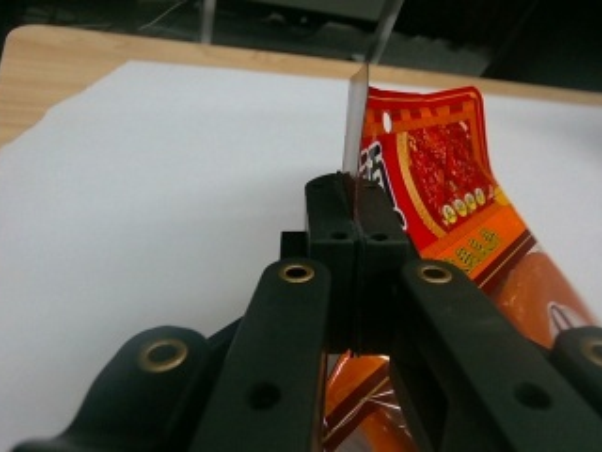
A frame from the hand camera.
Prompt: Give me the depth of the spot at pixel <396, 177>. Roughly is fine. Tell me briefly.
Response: Depth: 17 cm.

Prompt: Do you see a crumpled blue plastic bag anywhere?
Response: No.

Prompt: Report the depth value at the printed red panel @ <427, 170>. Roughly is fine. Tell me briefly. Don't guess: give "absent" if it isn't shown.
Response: Approximately 18 cm.

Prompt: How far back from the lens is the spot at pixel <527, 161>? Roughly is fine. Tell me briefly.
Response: Its depth is about 37 cm.

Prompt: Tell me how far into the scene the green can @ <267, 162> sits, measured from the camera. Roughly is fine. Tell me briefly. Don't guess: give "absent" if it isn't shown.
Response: absent

